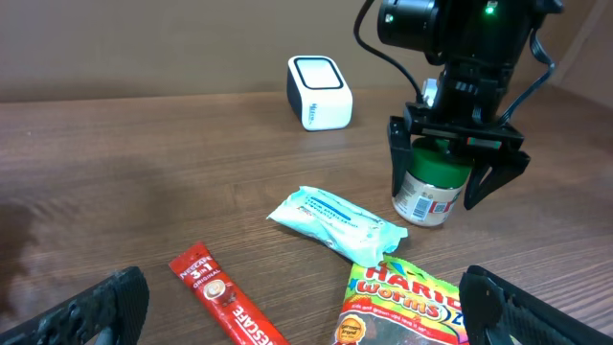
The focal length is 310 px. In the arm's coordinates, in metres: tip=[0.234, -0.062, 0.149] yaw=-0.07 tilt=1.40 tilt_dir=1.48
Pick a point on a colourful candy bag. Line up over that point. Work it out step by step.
Colourful candy bag: pixel (400, 310)
Spot straight below the gripper: below the picture
Offset right in the picture ≈ 0.088 m
Offset up in the picture ≈ 0.074 m
Picture right, in the arm's axes = (cos(yaw), sin(yaw)) = (cos(-0.07), sin(-0.07)) = (0.998, -0.070)
Picture up, in the arm's axes = (-sin(yaw), cos(yaw)) = (0.070, 0.998)
Move = offset right × picture right + offset up × picture up = 0.088 × (0.998, -0.070) + 0.074 × (0.070, 0.998) = (0.093, 0.068) m
Goal = tip + move = (0.234, -0.062) + (0.093, 0.068) = (0.327, 0.006) m
Length of the move = √(0.093² + 0.068²) = 0.115 m
Lined up before the move (within 0.02 m)? 0.115 ≥ 0.02, so no
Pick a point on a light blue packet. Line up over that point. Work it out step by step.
Light blue packet: pixel (320, 215)
Spot straight below the gripper: below the picture
Offset right in the picture ≈ 0.029 m
Offset up in the picture ≈ 0.177 m
Picture right, in the arm's axes = (cos(yaw), sin(yaw)) = (cos(-0.07), sin(-0.07)) = (0.998, -0.070)
Picture up, in the arm's axes = (-sin(yaw), cos(yaw)) = (0.070, 0.998)
Move = offset right × picture right + offset up × picture up = 0.029 × (0.998, -0.070) + 0.177 × (0.070, 0.998) = (0.041, 0.175) m
Goal = tip + move = (0.234, -0.062) + (0.041, 0.175) = (0.275, 0.113) m
Length of the move = √(0.041² + 0.175²) = 0.180 m
Lined up before the move (within 0.02 m)? 0.180 ≥ 0.02, so no
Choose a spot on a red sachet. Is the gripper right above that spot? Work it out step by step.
Red sachet: pixel (241, 319)
Spot straight below the gripper: below the picture
Offset right in the picture ≈ -0.034 m
Offset up in the picture ≈ 0.071 m
Picture right, in the arm's axes = (cos(yaw), sin(yaw)) = (cos(-0.07), sin(-0.07)) = (0.998, -0.070)
Picture up, in the arm's axes = (-sin(yaw), cos(yaw)) = (0.070, 0.998)
Move = offset right × picture right + offset up × picture up = -0.034 × (0.998, -0.070) + 0.071 × (0.070, 0.998) = (-0.029, 0.073) m
Goal = tip + move = (0.234, -0.062) + (-0.029, 0.073) = (0.205, 0.011) m
Length of the move = √((-0.029)² + 0.073²) = 0.079 m
Lined up (within 0.02 m)? 0.079 ≥ 0.02, so no
